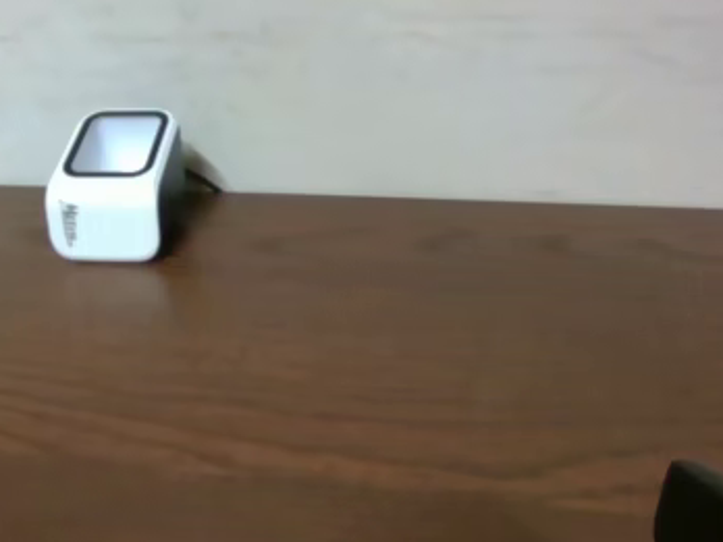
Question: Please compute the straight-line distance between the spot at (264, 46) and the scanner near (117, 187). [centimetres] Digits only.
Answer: 17.4

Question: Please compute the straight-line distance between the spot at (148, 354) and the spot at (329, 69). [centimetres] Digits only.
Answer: 28.6

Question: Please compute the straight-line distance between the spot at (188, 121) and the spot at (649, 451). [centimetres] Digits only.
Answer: 44.6

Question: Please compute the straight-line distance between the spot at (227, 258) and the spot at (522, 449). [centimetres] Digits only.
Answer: 26.9

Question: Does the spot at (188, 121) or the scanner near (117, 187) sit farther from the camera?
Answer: spot at (188, 121)

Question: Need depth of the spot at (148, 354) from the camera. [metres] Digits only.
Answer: 0.402

